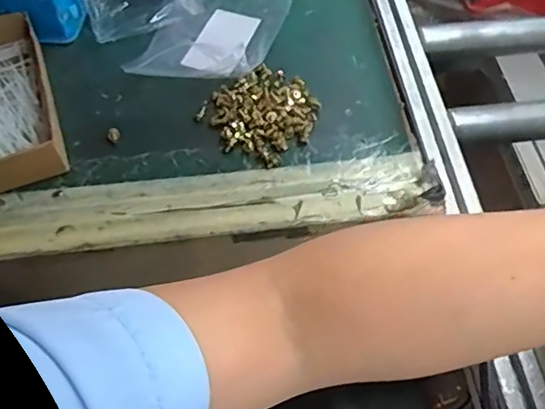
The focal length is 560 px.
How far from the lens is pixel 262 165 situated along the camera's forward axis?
1.924ft

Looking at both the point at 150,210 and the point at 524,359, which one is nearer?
the point at 524,359

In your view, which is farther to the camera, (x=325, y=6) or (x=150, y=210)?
(x=325, y=6)

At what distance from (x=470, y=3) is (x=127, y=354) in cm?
101.4

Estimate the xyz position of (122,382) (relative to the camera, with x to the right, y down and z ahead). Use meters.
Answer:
(-0.062, 0.073, 0.239)

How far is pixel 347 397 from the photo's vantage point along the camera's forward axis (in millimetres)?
1192

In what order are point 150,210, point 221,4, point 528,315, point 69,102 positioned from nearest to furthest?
point 528,315 < point 150,210 < point 69,102 < point 221,4

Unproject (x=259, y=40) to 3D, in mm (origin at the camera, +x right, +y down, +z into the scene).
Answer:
(-15, -202, 683)

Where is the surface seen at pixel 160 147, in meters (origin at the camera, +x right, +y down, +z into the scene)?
(-0.120, -0.061, 0.608)

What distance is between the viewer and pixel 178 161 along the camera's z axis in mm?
593

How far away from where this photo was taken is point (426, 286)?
0.259 metres

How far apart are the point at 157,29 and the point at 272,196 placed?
0.284 m

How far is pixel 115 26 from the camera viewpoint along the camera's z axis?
690 millimetres

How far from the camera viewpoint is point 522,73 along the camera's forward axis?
951mm

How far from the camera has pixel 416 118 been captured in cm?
61.5

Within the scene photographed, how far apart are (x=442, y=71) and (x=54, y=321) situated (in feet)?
3.944

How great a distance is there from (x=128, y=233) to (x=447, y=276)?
0.361 meters

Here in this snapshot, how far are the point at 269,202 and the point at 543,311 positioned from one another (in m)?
0.336

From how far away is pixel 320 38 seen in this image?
683 millimetres

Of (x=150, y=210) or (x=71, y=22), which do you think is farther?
(x=71, y=22)

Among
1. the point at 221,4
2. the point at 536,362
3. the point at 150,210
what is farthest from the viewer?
the point at 221,4

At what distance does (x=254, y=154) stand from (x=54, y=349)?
0.376 metres

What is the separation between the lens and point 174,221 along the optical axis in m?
0.551
